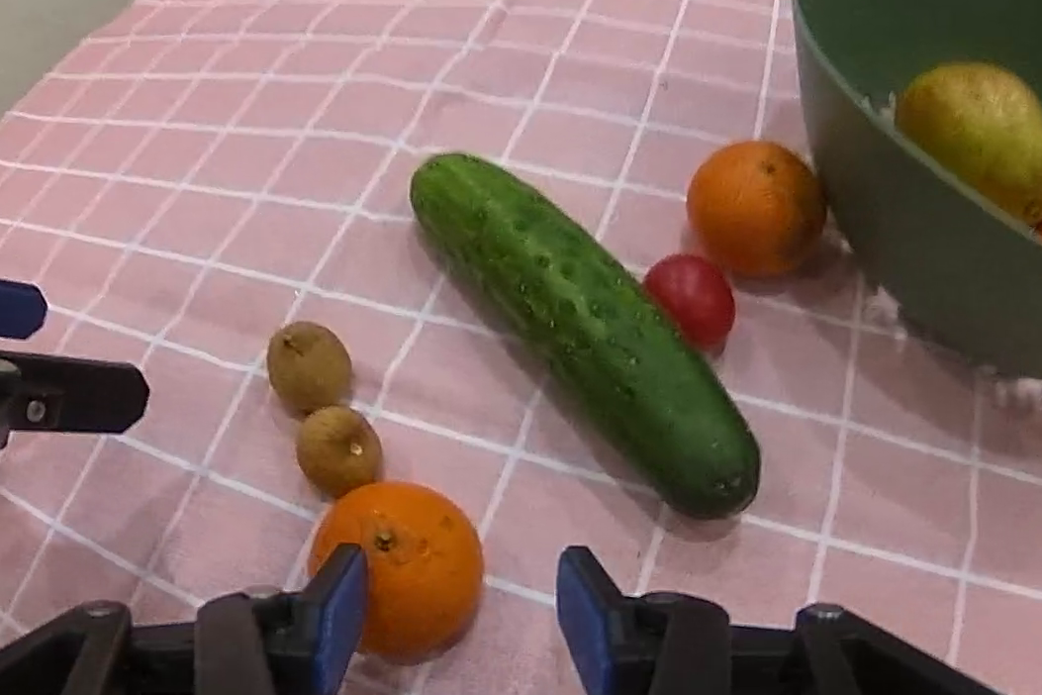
which one closer to camera, the cucumber or the bowl? the cucumber
For my depth test, please say which of the red tomato and the orange seen at (423, 544) is the farther object. the red tomato
Could you tell me whether the cucumber would fit into a gap 20 millimeters wide? no
